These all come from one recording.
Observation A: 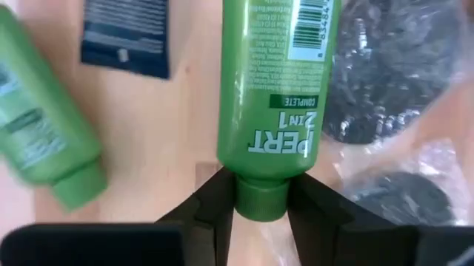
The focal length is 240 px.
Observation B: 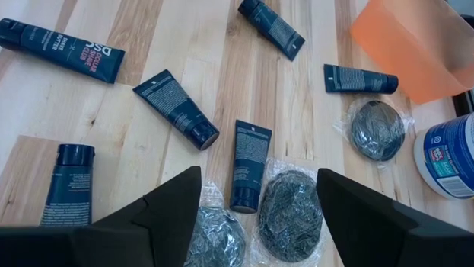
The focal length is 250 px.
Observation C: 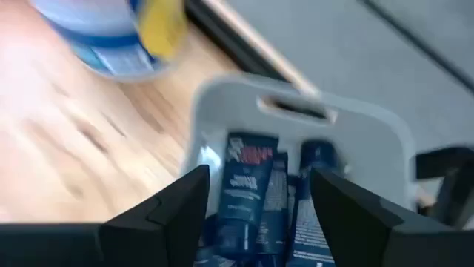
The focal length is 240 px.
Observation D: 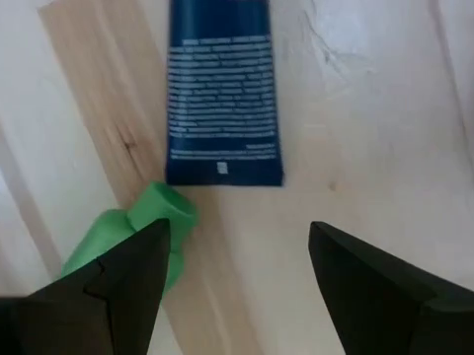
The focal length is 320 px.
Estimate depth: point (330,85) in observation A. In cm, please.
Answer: 12.6 cm
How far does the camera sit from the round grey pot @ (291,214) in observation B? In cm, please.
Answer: 26.6 cm
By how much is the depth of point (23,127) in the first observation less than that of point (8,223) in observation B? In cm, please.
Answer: 10.1 cm
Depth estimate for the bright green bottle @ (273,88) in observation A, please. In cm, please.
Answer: 7.4 cm
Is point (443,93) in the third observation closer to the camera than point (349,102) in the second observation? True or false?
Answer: False
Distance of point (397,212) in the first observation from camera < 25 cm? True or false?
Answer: True
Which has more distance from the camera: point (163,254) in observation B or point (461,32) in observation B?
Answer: Point (461,32) in observation B
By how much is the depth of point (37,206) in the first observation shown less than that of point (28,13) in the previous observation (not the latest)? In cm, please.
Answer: 9.9 cm
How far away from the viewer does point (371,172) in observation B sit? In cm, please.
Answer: 32.6 cm
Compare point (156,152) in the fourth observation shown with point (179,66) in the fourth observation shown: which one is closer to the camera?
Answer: Point (179,66) in the fourth observation shown
